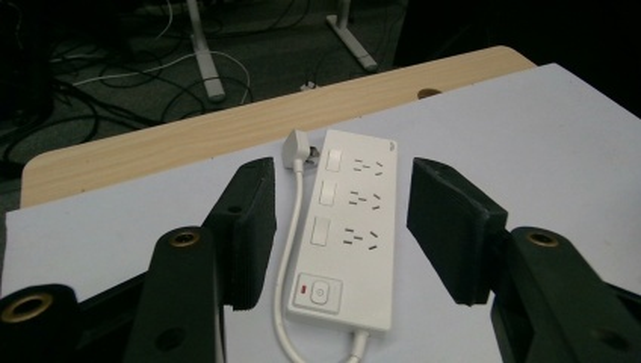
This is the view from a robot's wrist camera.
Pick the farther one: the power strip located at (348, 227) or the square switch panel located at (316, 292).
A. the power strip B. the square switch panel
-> A
